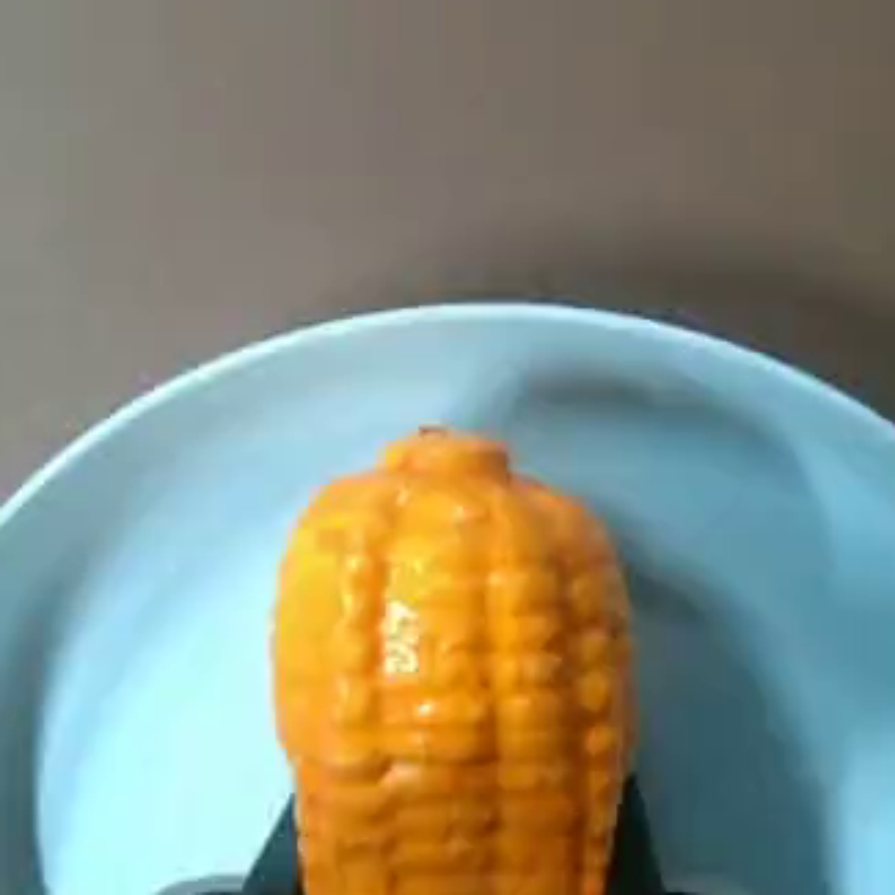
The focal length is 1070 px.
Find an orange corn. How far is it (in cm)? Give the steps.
Location: (453, 648)
Opposite edges: (295, 772), (622, 760)
Size in the image = √((622 - 295)² + (772 - 760)²) = 327 px
Physical size ≈ 3.7 cm
Depth = focal length × physical size / size in the image = 1070 × 3.7 / 327 = 12.1 cm
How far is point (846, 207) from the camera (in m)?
0.149
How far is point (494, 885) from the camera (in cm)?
11.4
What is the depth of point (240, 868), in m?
0.167
